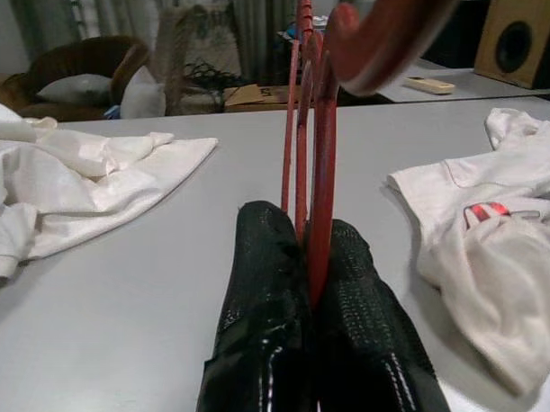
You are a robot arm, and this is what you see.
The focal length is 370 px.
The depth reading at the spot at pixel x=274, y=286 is 0.060 m.
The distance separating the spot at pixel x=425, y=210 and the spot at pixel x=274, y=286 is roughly 0.330 m.
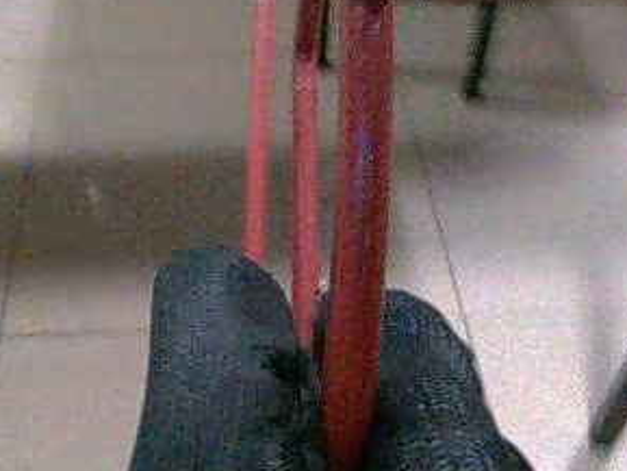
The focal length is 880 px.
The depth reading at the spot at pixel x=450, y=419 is 0.068 m.
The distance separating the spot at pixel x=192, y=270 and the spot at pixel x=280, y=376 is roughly 0.021 m.
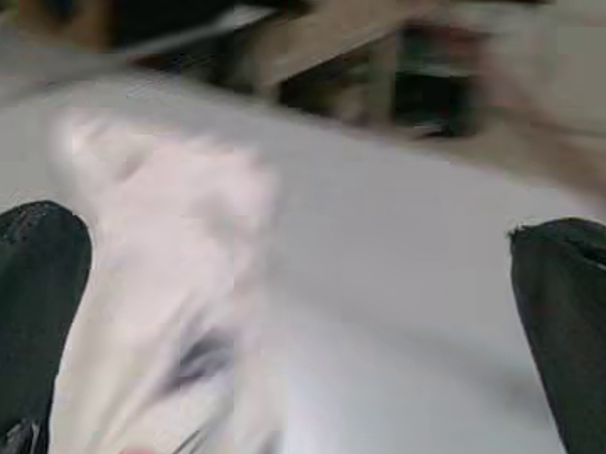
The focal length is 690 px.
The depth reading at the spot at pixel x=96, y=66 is 0.806 m.
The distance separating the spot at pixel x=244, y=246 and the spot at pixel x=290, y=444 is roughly 0.159 m.
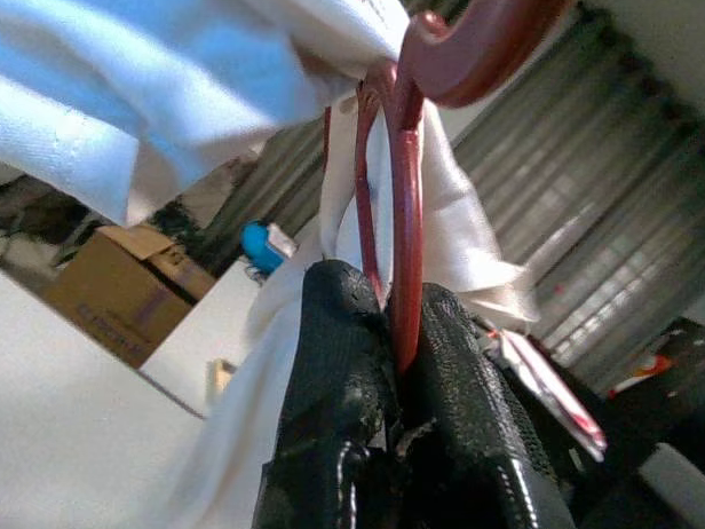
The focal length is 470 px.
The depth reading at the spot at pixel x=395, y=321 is 0.069 m.
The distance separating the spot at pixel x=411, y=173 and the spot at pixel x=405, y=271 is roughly 0.015 m.
